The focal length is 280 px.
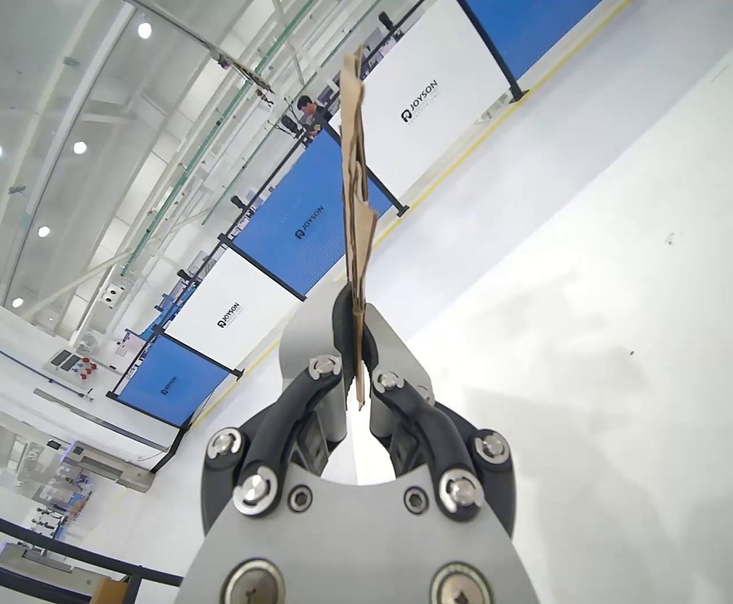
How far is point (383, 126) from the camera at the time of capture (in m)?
2.244

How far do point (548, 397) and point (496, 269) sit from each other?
177 millimetres

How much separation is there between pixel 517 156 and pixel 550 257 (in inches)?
72.36

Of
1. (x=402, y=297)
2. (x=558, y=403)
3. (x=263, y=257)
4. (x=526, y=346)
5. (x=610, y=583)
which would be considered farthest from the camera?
(x=263, y=257)

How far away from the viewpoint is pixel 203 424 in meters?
2.982

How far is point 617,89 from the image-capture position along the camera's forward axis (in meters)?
1.349

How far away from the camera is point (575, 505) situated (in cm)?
16.5

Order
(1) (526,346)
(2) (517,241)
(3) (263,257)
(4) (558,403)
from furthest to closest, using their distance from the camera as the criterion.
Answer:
(3) (263,257)
(2) (517,241)
(1) (526,346)
(4) (558,403)

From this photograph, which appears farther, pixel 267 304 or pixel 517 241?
pixel 267 304

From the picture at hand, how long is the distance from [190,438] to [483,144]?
13.414 ft

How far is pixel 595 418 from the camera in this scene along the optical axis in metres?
0.186

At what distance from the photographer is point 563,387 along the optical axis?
213 millimetres

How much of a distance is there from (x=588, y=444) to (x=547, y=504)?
0.051 metres

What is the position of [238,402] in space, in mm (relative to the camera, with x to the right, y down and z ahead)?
(-1135, 895, 2588)

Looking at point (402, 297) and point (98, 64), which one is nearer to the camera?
point (402, 297)

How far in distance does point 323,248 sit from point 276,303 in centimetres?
77.7

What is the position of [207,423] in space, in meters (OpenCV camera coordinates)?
(-1.614, 1.232, 2.892)

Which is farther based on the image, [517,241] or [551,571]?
[517,241]

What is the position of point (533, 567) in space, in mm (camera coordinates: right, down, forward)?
(113, 166, 160)

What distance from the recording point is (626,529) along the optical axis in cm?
14.0

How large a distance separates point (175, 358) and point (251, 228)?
1.729m

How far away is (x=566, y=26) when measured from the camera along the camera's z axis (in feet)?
6.439

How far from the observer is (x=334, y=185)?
2450 millimetres
